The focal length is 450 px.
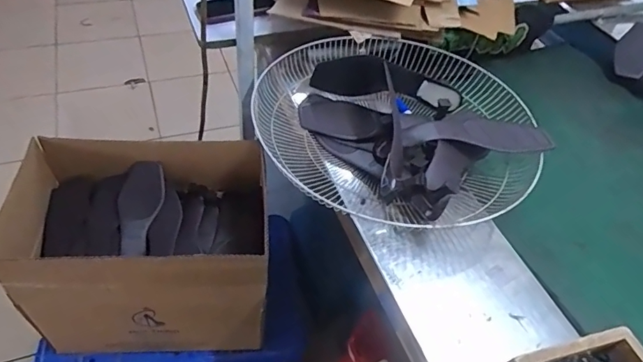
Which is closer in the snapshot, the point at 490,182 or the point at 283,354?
the point at 490,182

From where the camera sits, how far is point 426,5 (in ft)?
2.935

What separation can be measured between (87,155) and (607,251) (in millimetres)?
934

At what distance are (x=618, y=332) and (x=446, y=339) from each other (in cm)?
17.8

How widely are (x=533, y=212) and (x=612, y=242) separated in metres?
0.117

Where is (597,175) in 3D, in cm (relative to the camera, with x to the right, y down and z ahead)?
(46.8, -0.9, 79.6)

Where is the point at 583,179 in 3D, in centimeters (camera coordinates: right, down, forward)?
(43.6, -0.3, 78.1)

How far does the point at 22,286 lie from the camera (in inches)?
28.79

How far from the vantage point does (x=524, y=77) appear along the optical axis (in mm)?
1005

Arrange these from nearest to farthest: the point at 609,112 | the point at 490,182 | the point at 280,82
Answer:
the point at 490,182 < the point at 280,82 < the point at 609,112

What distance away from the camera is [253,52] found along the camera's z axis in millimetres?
905

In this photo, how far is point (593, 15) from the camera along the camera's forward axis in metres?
1.081

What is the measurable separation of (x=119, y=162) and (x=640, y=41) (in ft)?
3.726

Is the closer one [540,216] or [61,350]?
[540,216]

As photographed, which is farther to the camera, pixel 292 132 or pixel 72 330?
pixel 72 330

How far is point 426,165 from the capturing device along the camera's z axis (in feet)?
2.113

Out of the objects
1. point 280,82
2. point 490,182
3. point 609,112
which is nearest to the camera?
point 490,182

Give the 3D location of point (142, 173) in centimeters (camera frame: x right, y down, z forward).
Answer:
(-36.3, -1.5, 89.8)

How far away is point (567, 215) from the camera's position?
73.2 cm

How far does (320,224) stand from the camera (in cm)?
125.6

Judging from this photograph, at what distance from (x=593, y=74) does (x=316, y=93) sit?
68.6cm

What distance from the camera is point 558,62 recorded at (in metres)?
1.100

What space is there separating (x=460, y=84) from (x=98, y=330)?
2.746 feet
